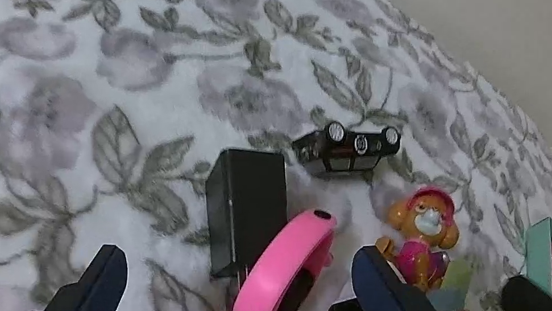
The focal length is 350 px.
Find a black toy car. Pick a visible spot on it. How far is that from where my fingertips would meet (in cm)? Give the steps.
Where the fingertips would meet: at (235, 248), depth ≈ 13.1 cm
Black toy car: at (334, 150), depth ≈ 19.0 cm
Forward = object depth - fingertip depth = 19.0 - 13.1 = 5.9 cm
Right of the fingertips ≈ 5.5 cm
Down from the fingertips ≈ -3.9 cm
Distance = √(forward² + right² + down²) = √(5.9² + 5.5² + (-3.9)²) = 9.0 cm
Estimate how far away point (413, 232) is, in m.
0.186
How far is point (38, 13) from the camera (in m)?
0.216
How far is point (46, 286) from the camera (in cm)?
13.4
